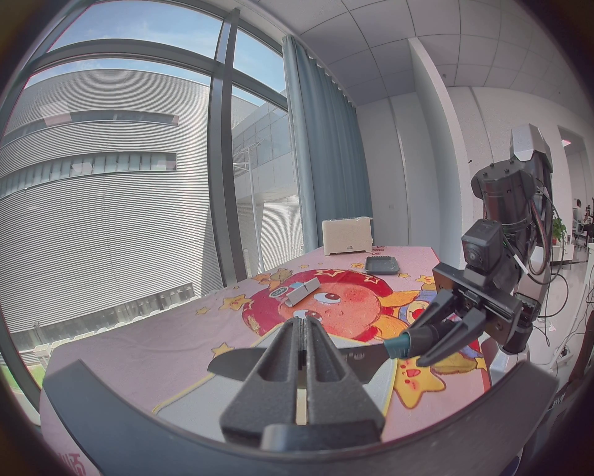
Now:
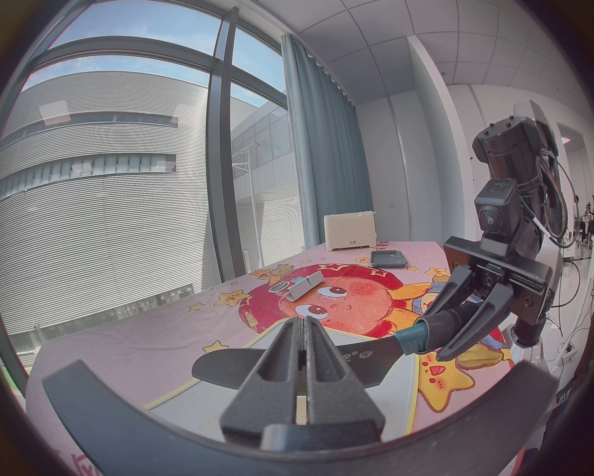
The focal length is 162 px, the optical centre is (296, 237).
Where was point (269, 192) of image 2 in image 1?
[269, 191]
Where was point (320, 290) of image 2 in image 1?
[316, 296]
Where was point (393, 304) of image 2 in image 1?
[382, 311]
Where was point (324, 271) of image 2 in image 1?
[321, 277]
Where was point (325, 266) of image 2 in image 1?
[322, 272]
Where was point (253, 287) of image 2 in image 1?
[254, 292]
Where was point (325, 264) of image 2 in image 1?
[322, 269]
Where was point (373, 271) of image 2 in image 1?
[366, 278]
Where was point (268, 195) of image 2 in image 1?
[268, 194]
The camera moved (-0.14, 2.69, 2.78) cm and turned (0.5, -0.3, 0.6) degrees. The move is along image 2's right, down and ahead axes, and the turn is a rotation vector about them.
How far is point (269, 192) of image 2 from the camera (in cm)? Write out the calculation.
Match in image 1: (269, 191)
Lens distortion: small
With the camera's turn undone = (269, 191) rotated by (-0.5, 0.3, -0.6) degrees = (269, 193)
Shift in y = 193 - 192 = 1 px, too small to triangulate
Depth ~ 110.8 cm
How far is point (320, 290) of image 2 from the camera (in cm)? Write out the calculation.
Match in image 1: (316, 296)
Lens distortion: small
With the camera's turn undone = (316, 296) rotated by (-0.5, 0.3, -0.6) degrees = (318, 297)
Shift in y = 297 - 290 = 7 px, too small to triangulate
Depth ~ 34.8 cm
